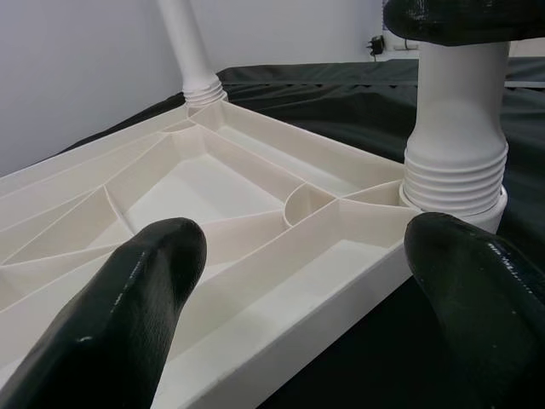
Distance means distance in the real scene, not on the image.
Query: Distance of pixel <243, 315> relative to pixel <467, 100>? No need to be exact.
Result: 0.16 metres.
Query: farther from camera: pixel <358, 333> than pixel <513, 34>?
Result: Yes.
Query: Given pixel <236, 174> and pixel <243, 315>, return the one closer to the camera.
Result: Pixel <243, 315>.
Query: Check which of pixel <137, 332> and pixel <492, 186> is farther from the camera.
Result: Pixel <492, 186>.
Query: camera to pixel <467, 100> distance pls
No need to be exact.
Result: 0.17 metres.
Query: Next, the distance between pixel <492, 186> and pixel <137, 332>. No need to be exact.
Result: 0.19 metres.
